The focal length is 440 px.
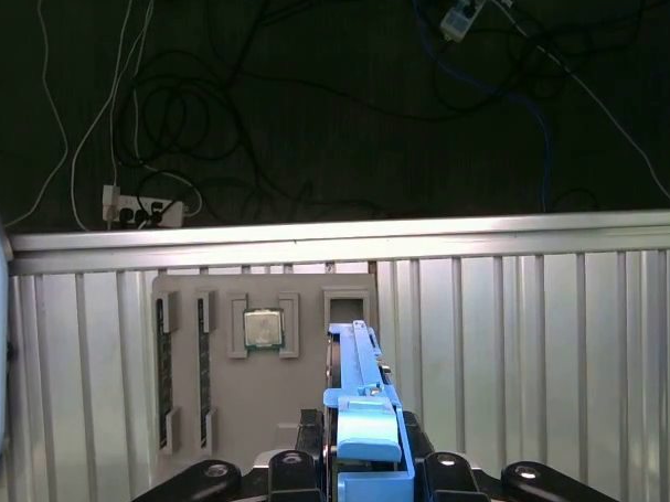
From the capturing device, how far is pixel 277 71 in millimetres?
1234

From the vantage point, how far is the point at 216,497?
0.094 m

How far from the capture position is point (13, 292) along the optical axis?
40.5 centimetres

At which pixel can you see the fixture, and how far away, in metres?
(261, 366), 0.402 metres

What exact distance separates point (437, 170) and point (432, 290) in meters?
0.907

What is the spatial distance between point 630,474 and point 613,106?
3.882 ft

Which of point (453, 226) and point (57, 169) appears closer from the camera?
point (453, 226)

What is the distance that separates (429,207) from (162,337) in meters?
0.991

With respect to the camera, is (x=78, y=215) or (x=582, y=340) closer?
(x=582, y=340)

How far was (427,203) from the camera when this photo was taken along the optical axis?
125.6 cm

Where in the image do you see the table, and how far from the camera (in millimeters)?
(531,355), 416 millimeters

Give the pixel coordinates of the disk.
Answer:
(361,422)

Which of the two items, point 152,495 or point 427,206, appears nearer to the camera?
point 152,495

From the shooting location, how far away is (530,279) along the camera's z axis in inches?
16.35

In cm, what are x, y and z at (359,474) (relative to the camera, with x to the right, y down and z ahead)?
(0.6, 5.7, 10.9)

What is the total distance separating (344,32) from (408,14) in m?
0.188

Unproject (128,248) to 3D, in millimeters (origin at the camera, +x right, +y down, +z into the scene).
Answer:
(-194, -2, 408)

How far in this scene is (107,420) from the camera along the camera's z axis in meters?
0.409

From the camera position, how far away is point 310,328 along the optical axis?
0.403 metres

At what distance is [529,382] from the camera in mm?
416
